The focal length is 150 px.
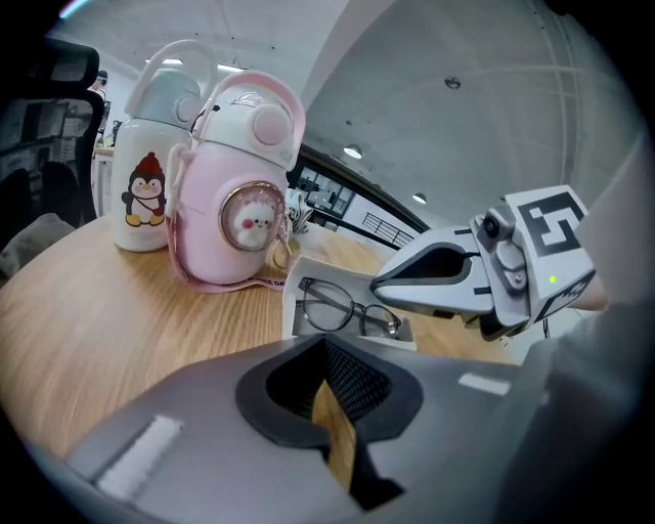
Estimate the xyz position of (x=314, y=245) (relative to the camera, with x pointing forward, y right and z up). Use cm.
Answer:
(36.5, -1.7, 2.8)

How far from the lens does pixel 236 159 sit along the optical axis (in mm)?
87

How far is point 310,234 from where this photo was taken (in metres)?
0.420

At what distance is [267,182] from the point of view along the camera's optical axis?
104 mm

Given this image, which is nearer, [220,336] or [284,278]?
[220,336]

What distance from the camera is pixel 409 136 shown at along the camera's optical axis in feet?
10.390

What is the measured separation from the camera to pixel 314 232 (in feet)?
1.500

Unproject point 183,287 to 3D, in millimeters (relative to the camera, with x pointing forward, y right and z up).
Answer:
(115, -130, -29)

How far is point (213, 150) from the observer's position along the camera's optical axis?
3.21 inches

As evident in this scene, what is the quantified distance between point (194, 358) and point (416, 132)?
500.0 cm

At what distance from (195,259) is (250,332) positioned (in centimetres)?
7.6

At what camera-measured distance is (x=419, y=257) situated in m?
0.133

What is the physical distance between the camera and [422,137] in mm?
2952

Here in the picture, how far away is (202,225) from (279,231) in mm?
95

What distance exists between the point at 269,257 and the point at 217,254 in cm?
11.8

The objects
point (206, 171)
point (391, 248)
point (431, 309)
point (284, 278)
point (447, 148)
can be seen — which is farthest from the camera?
point (447, 148)

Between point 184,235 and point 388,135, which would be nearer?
point 184,235

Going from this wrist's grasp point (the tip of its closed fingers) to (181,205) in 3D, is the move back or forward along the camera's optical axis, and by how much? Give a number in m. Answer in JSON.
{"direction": "back", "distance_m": 0.020}

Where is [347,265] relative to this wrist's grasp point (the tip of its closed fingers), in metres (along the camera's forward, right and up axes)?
(0.232, 0.050, 0.034)

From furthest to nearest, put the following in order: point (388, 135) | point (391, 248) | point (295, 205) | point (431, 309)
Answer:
point (388, 135)
point (391, 248)
point (295, 205)
point (431, 309)

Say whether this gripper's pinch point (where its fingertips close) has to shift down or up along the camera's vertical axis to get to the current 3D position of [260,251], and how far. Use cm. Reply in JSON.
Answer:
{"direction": "up", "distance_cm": 5.8}

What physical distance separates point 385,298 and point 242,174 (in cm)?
15.0

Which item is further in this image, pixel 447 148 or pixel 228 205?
pixel 447 148

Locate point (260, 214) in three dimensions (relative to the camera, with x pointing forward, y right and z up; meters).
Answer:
(0.108, -0.045, 0.032)

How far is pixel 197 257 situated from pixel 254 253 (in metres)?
0.049

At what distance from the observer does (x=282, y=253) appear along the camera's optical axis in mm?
256

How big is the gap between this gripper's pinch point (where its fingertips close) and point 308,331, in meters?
0.047
